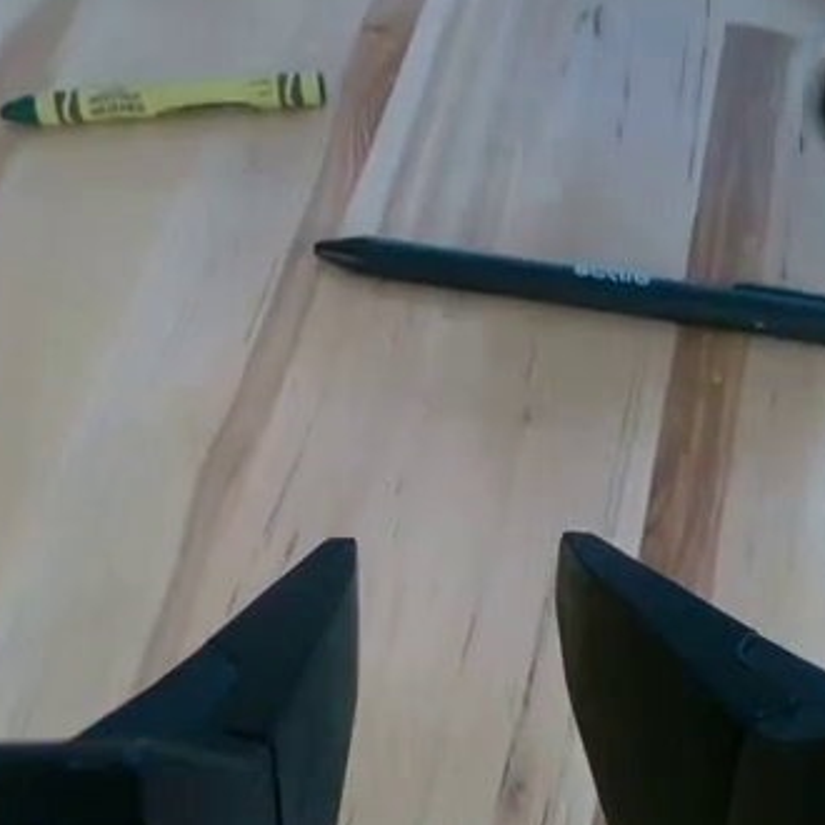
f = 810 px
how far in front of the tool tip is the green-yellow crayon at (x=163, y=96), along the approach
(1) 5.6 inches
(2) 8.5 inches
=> (1) 5.6 inches
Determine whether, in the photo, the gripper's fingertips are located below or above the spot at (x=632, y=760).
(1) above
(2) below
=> (1) above
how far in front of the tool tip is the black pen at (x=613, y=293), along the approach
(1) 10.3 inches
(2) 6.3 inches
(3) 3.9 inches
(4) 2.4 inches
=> (3) 3.9 inches
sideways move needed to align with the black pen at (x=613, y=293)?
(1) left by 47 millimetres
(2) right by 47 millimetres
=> (2) right by 47 millimetres
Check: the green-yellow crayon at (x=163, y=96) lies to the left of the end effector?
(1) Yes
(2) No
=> (1) Yes
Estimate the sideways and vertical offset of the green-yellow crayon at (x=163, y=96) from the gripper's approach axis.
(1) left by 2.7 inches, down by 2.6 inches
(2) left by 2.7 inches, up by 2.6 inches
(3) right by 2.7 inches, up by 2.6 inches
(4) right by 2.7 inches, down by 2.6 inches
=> (2) left by 2.7 inches, up by 2.6 inches
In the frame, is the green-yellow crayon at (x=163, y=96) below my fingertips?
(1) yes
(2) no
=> (2) no
